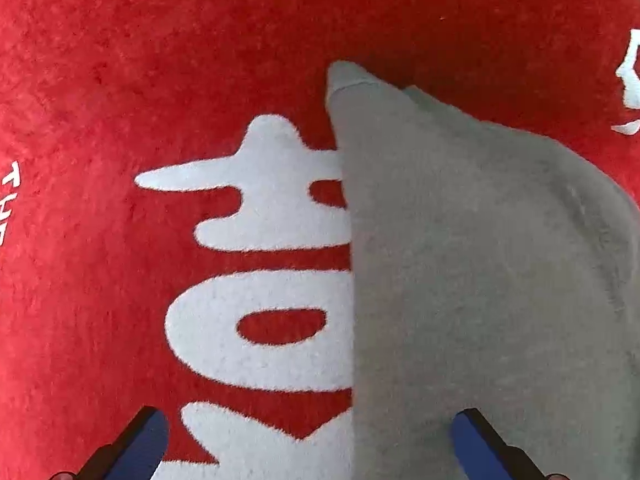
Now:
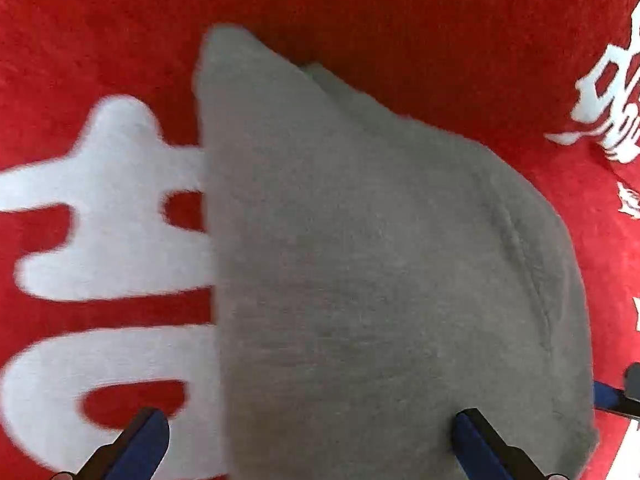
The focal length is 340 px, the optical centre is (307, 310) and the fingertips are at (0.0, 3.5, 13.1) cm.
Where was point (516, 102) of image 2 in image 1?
[574, 97]
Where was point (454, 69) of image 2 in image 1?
[514, 76]
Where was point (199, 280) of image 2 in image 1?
[338, 239]
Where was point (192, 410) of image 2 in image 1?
[328, 333]
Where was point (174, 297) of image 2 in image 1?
[319, 249]
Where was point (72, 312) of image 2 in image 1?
[238, 258]
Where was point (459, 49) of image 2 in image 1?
[512, 59]
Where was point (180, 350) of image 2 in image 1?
[322, 288]
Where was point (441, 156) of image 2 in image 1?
[516, 149]
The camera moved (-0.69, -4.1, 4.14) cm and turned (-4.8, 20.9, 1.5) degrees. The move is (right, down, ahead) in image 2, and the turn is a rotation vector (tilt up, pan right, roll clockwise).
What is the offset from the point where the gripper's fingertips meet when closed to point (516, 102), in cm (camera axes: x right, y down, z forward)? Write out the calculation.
Match in image 1: (574, 97)
Lens distortion: too large to triangulate
Estimated depth ~ 15.4 cm
Right of the camera ~ 13.1 cm
Down from the camera ~ -13.1 cm
Offset = (right, down, depth) - fingertips = (13.1, -13.1, 15.4) - (0.0, 3.5, 13.1) = (13.1, -16.6, 2.3) cm
Between the fingers? no
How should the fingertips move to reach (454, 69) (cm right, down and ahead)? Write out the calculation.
Match in image 1: (514, 76)
Lens distortion: too large to triangulate
Estimated depth ~ 13.4 cm
Right of the camera ~ 7.7 cm
Down from the camera ~ -12.7 cm
Offset = (right, down, depth) - fingertips = (7.7, -12.7, 13.4) - (0.0, 3.5, 13.1) = (7.7, -16.2, 0.3) cm
Between the fingers? no
